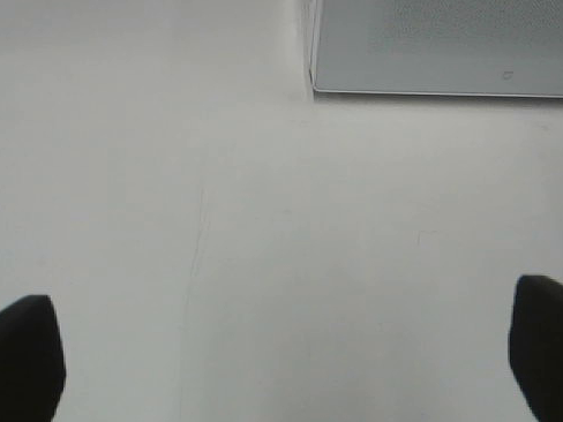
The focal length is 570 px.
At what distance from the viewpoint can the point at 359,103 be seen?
53.5 centimetres

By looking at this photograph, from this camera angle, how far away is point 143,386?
36.5 centimetres

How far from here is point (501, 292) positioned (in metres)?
0.412

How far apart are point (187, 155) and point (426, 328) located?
0.791ft

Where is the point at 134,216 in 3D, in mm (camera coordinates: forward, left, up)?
(447, 115, -4)

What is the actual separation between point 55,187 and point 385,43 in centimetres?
30.0

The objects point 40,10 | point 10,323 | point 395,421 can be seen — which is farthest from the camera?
point 40,10

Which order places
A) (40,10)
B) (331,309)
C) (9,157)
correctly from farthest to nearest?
(40,10) > (9,157) > (331,309)

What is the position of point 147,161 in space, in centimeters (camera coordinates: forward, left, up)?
(48.4, 11.4, 4.2)

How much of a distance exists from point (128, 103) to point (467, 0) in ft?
1.017

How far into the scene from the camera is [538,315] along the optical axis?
0.110m

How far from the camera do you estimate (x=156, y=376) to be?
369mm

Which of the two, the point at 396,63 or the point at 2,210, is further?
the point at 396,63

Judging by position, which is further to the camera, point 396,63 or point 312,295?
point 396,63

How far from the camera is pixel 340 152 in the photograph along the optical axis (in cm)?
49.5

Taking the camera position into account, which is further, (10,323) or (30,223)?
(30,223)

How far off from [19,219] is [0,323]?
1.219 feet

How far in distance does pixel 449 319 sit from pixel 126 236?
0.243 meters

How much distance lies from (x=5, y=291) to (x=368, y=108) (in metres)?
0.337

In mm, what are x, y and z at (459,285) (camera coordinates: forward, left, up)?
(415, -129, -54)

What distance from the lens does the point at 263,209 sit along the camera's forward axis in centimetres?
45.4

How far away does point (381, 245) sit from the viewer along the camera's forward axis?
0.435m

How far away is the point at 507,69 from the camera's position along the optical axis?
1.666ft
